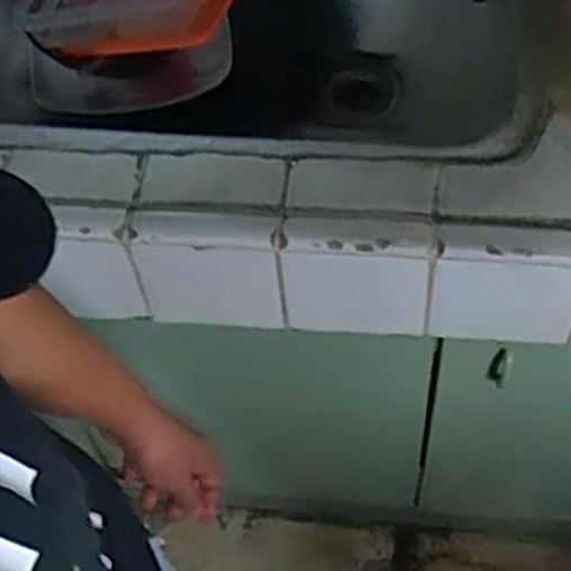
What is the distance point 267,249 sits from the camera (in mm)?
626

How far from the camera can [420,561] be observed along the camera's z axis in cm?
126.5

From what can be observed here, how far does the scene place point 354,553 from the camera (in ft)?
4.165

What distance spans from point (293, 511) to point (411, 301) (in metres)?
0.714

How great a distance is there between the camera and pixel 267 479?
1.260m

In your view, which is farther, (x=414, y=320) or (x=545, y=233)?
(x=414, y=320)

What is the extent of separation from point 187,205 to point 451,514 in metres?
0.777

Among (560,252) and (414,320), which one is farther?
(414,320)

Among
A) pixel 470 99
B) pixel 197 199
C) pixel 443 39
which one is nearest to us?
pixel 197 199

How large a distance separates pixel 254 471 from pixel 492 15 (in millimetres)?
719

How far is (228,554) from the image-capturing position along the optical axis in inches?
50.49

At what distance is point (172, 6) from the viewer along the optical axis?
80.3 centimetres

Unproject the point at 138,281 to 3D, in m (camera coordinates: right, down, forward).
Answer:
(-0.113, -0.003, 0.679)

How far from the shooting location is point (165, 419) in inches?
25.55

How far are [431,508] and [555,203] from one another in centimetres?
76.1

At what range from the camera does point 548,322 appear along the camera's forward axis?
649mm

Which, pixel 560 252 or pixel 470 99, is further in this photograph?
pixel 470 99

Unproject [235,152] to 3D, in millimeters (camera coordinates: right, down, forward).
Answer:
(-39, -103, 681)

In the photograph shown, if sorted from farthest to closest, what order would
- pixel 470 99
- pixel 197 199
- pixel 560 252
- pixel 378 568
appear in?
pixel 378 568 > pixel 470 99 > pixel 197 199 > pixel 560 252

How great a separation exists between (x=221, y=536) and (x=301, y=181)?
2.578ft

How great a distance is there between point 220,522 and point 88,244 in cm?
75.4

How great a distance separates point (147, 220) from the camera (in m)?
0.641

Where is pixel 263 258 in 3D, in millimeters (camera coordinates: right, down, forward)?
(-16, -19, 635)
